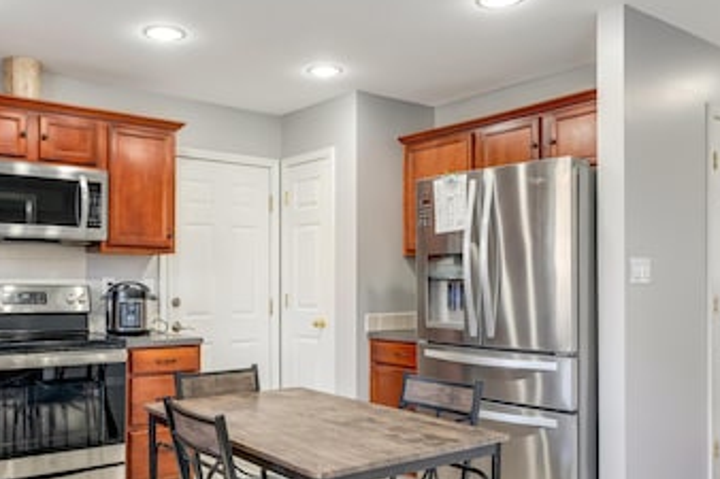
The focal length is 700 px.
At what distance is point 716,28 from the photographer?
363 centimetres

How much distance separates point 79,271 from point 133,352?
2.36 feet

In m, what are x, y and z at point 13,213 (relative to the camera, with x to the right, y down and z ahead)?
(-1.82, -0.13, 3.58)

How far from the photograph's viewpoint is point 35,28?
3.38 metres

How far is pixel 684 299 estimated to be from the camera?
141 inches

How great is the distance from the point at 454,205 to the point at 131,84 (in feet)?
7.01

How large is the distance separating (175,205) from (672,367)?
9.59ft

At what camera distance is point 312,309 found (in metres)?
4.74

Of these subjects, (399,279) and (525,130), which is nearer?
(525,130)

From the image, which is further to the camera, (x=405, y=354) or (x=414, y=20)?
(x=405, y=354)

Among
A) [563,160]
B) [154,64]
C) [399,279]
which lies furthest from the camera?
[399,279]

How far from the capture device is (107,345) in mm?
3594

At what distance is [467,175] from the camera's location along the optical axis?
366cm

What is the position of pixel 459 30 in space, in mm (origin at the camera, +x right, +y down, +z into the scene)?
(470, -1005, 3594)

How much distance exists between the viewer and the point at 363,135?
15.0 feet

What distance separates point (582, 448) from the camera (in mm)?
3198

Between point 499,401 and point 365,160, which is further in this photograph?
point 365,160

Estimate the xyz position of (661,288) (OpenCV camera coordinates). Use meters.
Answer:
(1.41, 0.24, 3.44)

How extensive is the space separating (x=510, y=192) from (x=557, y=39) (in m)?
0.87

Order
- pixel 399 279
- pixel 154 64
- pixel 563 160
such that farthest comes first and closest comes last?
1. pixel 399 279
2. pixel 154 64
3. pixel 563 160

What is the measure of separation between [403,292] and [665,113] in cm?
194

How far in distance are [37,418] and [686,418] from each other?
3.22 meters

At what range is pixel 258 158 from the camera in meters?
5.00
